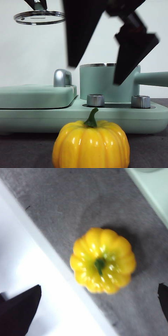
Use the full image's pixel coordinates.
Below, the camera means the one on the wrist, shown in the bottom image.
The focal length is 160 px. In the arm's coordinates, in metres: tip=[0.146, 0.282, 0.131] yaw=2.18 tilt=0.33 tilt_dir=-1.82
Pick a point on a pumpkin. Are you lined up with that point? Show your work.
Pumpkin: pixel (103, 260)
Spot straight below the gripper: (110, 272)
Gap right in the picture ≈ -0.009 m
Gap up in the picture ≈ 0.013 m
Picture right, in the arm's axes = (cos(yaw), sin(yaw)) = (cos(2.18), sin(2.18)) = (-0.572, 0.820)
Picture up, in the arm's axes = (-sin(yaw), cos(yaw)) = (-0.820, -0.572)
Move = gap right * picture right + gap up * picture up = -0.009 * (-0.572, 0.820) + 0.013 * (-0.820, -0.572) = (-0.006, -0.015) m
New position = tip + move = (0.146, 0.282) + (-0.006, -0.015) = (0.140, 0.267) m
Length of the move = sqrt((-0.006)^2 + (-0.015)^2) = 0.016 m
Lined up (within 0.02 m)? 0.016 < 0.02, so yes
